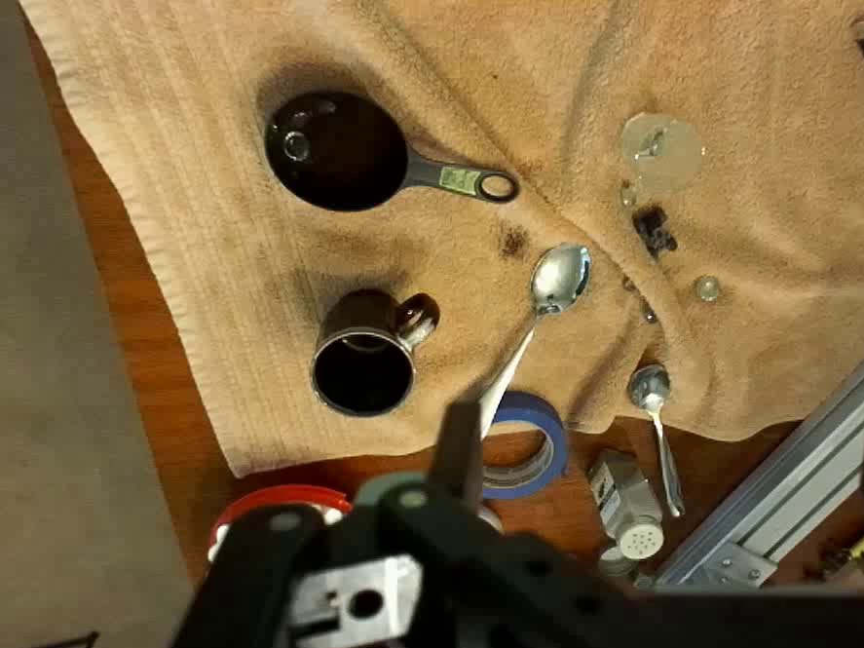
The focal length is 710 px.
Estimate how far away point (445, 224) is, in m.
0.55
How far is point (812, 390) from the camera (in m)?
0.69
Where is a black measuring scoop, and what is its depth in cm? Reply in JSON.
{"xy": [346, 162], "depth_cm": 50.8}
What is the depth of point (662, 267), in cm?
59.4
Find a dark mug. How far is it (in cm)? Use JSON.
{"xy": [376, 329], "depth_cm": 49.2}
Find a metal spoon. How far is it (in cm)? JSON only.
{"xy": [649, 383], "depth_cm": 63.1}
